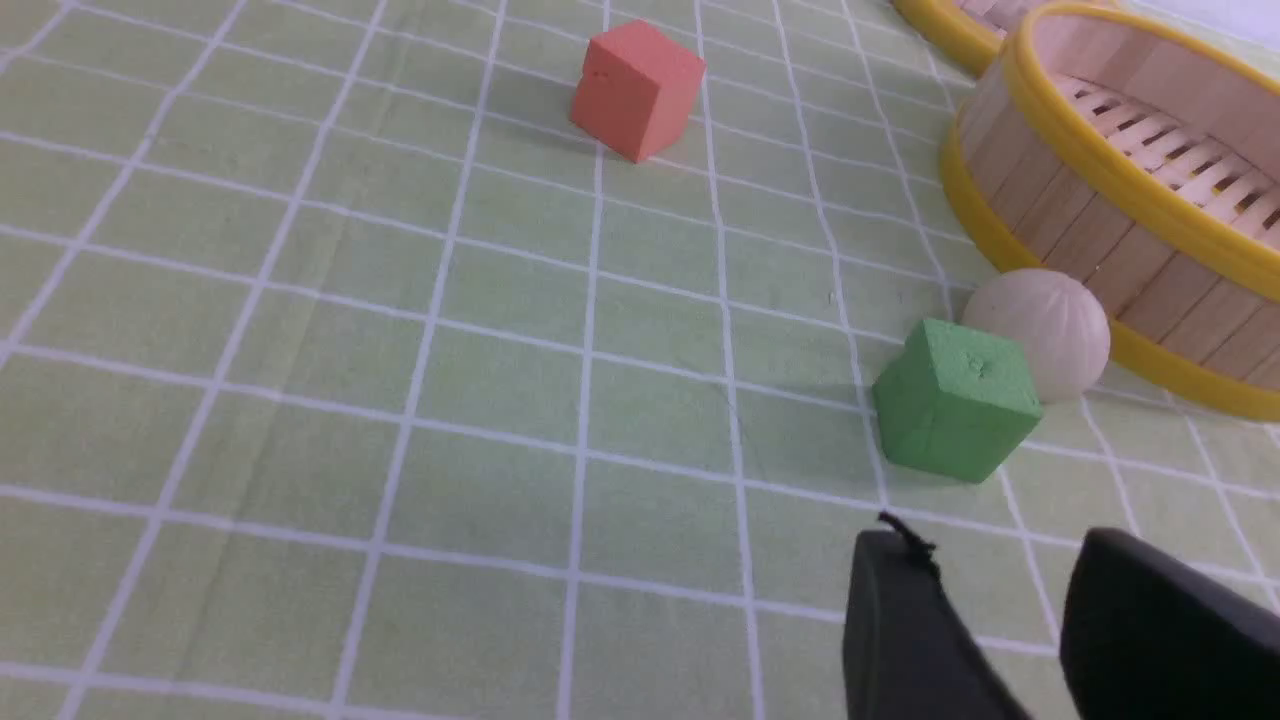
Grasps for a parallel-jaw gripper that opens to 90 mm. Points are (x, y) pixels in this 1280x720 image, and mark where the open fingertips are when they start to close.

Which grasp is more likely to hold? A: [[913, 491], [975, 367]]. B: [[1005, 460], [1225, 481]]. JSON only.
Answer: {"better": "A", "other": "finger_hits_object"}

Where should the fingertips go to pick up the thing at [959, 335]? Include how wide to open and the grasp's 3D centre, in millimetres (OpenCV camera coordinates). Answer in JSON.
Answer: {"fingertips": [[810, 396], [1058, 439]], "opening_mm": 75, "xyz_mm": [79, 13, 243]}

